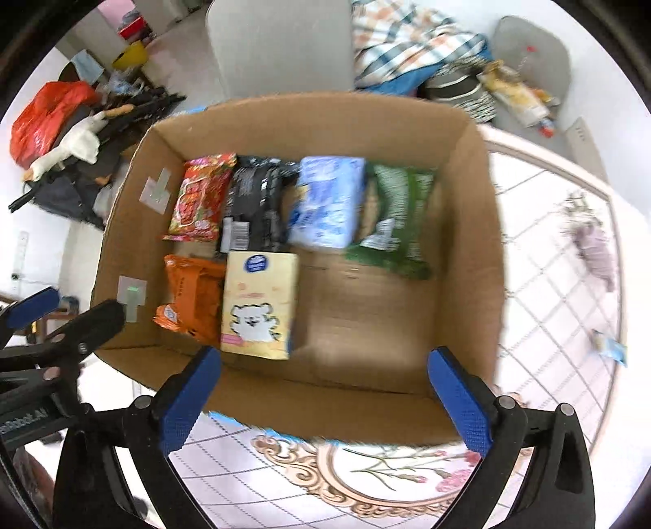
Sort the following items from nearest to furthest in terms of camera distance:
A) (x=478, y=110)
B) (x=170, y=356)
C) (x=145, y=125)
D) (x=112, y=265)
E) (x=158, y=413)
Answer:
(x=158, y=413) < (x=112, y=265) < (x=170, y=356) < (x=478, y=110) < (x=145, y=125)

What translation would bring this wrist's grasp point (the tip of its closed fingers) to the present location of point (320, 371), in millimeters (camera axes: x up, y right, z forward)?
(-57, -4, 104)

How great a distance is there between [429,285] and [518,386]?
18.3 centimetres

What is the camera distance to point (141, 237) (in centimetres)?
22.4

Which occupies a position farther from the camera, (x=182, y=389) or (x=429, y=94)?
(x=429, y=94)

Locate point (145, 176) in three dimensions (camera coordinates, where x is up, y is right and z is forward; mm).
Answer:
(111, -198, 210)

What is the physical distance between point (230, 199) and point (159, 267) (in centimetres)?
12.1

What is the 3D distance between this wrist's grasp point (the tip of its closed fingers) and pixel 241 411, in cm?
7.9

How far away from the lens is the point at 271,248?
9.99 inches

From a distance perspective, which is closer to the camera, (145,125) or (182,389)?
(182,389)

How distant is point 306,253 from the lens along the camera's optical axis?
0.844 ft

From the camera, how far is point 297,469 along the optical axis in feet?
0.751

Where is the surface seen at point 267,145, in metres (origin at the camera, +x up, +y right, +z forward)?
(0.139, -0.059, 0.238)

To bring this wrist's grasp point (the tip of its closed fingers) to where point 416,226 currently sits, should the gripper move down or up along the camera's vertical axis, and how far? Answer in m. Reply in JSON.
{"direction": "up", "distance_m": 0.077}

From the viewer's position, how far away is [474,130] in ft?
0.501

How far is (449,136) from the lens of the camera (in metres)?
0.185

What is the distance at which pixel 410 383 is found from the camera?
0.220 m

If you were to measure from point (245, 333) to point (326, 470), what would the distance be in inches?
7.44

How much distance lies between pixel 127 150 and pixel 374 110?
1800mm

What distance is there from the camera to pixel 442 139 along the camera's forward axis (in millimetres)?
191

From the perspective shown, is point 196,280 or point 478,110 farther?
point 478,110

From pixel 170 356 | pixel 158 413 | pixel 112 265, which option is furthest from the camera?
pixel 170 356

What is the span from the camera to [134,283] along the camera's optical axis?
21.9 cm

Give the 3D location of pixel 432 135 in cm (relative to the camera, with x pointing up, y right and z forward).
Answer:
(13.0, 10.1, 19.0)

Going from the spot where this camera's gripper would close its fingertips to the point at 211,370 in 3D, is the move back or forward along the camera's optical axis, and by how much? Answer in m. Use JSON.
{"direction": "back", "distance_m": 0.034}

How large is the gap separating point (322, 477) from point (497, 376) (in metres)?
0.236

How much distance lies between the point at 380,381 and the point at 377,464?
11.0cm
